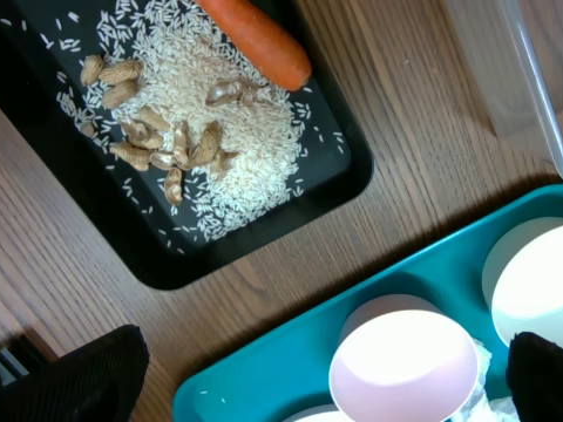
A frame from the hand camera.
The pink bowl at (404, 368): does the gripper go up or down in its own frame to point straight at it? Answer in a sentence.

In the gripper frame, the vertical direction toward the pink bowl at (404, 368) is down.

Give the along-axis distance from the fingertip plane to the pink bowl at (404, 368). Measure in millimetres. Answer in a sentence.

Along where the gripper points, the separation between its tips and the pink bowl at (404, 368) is 181 millimetres.

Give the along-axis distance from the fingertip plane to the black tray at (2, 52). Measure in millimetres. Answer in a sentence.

Along where the gripper points, the separation between its tips and the black tray at (2, 52) is 193 millimetres.

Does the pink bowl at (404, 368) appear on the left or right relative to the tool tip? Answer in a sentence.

Horizontally, the pink bowl at (404, 368) is offset from the gripper to the right.

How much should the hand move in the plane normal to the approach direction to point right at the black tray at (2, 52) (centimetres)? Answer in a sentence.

Aligning the claw with the black tray at (2, 52) in the tool frame takes 21.0 centimetres to the left and 5.8 centimetres up.

